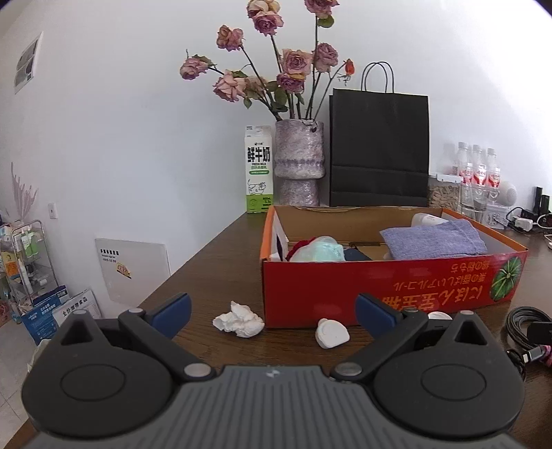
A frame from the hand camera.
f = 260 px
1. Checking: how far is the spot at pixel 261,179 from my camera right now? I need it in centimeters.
Depth: 66.4 centimeters.
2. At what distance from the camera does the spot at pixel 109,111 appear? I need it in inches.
It's about 31.0 inches away.
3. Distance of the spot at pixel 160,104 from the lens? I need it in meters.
That's 0.747 meters.
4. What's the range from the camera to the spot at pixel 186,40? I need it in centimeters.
Maybe 66.0 centimeters.
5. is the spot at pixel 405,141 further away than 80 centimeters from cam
No
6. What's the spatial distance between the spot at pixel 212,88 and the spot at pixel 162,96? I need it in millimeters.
It comes to 194 millimeters.
